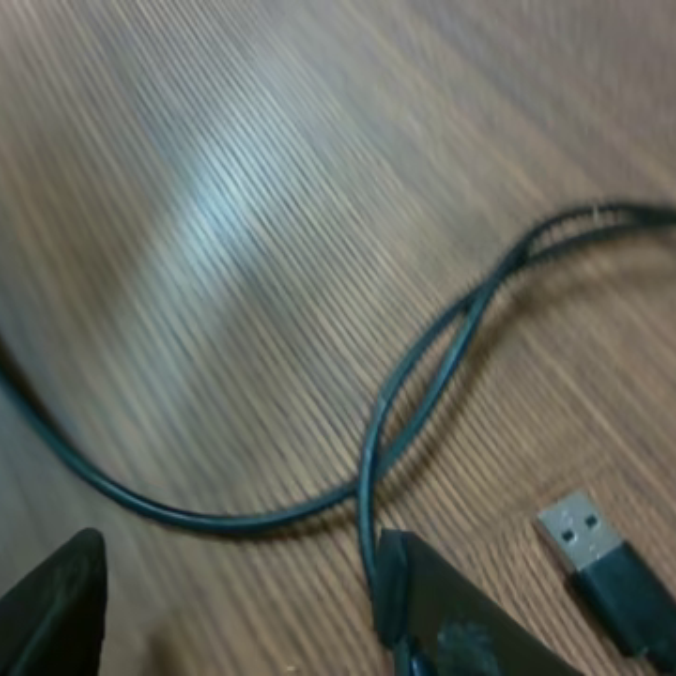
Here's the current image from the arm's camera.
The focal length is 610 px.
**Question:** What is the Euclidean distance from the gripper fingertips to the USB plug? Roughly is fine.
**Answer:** Something like 0.08 m.

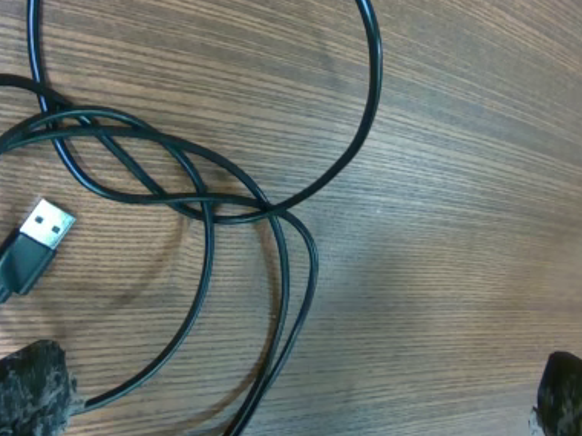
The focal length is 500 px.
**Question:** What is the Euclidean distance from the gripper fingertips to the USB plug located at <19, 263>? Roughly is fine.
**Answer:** Something like 0.11 m.

